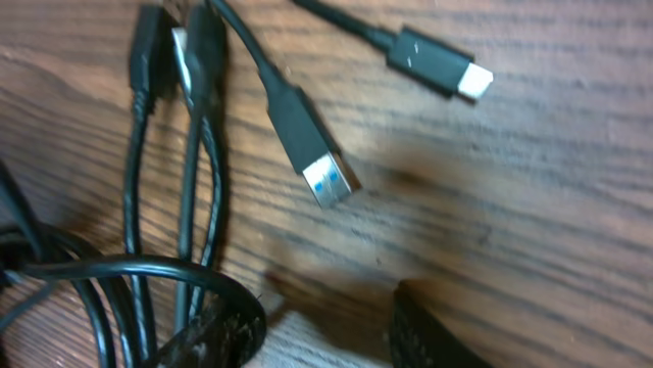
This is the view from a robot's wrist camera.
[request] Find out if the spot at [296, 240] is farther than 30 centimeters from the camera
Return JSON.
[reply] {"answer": false}
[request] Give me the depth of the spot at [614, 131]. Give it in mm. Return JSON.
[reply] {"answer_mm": 85}
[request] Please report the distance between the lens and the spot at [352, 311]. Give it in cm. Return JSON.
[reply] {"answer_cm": 10.3}
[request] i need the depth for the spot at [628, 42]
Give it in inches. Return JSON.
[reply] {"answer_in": 3.3}
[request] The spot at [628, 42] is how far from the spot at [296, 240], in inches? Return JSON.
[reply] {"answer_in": 4.2}
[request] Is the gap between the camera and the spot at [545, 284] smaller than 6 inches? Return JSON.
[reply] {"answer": true}
